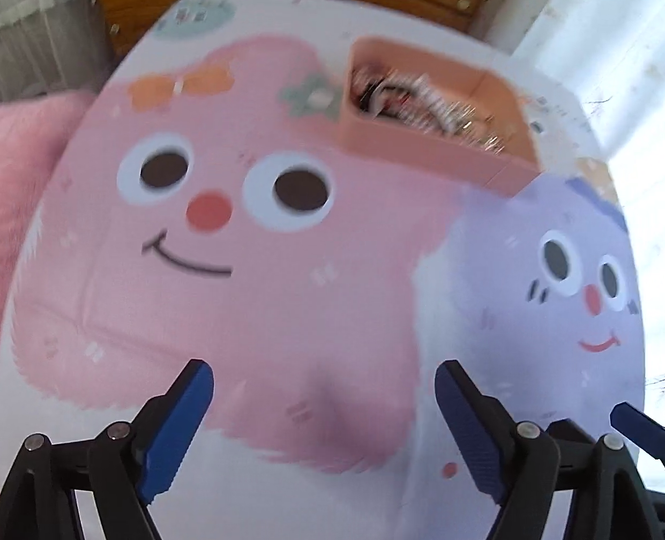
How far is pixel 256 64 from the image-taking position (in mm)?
287

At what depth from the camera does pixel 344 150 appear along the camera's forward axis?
0.864 ft

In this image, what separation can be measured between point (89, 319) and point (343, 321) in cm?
18.1

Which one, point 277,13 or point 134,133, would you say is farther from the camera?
point 277,13

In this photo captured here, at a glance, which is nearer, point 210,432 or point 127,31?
point 210,432

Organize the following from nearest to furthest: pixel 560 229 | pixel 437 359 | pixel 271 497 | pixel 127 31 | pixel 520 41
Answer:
pixel 271 497
pixel 437 359
pixel 560 229
pixel 520 41
pixel 127 31

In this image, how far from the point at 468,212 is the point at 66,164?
0.37m

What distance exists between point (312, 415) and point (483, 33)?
0.93 metres

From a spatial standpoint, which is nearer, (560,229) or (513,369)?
(513,369)

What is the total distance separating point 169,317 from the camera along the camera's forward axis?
197 millimetres

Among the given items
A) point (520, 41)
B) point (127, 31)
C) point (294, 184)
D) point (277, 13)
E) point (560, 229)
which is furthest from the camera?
point (127, 31)

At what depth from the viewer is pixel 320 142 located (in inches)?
10.36

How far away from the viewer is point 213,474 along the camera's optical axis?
170 millimetres

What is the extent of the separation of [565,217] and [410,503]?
12.59 inches

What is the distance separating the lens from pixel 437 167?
0.875ft

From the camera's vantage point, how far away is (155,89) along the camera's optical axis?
257 mm

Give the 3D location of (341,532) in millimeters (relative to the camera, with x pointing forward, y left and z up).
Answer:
(169, -7, -177)

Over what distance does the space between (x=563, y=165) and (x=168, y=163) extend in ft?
1.44

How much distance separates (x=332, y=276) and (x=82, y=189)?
0.22m

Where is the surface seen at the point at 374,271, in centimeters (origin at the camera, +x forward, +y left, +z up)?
(23.3, -3.0, -0.1)

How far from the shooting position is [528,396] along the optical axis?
0.22 m

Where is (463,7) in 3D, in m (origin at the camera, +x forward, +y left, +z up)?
(0.630, -0.363, 0.712)

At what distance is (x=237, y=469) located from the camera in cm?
17.4
